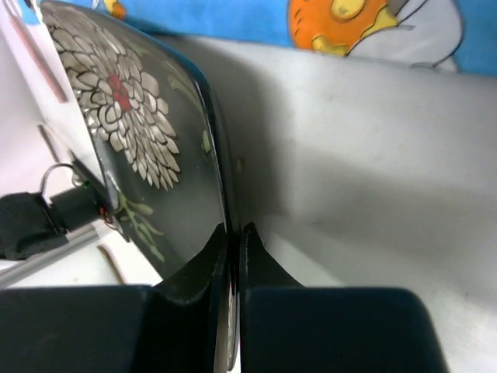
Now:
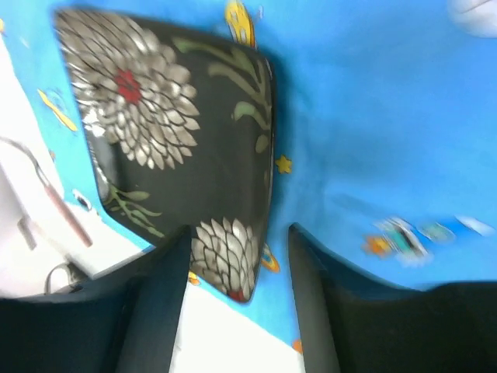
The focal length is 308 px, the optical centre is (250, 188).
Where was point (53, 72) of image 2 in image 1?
out of view
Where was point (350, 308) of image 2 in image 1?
on the gripper
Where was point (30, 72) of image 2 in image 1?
out of view
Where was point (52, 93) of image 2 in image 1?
out of view
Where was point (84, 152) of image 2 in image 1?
out of view
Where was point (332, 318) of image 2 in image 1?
on the gripper
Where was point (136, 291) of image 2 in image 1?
on the gripper
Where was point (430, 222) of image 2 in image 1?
out of view
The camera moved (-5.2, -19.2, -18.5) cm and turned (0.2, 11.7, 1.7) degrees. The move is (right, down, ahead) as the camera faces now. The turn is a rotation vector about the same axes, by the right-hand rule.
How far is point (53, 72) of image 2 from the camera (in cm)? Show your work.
Match in image 1: out of view, so can't triangulate
Estimated depth: about 29.5 cm
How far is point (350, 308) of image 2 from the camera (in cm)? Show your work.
Match in image 1: it moves with the camera, so can't triangulate
Estimated depth: about 4.0 cm
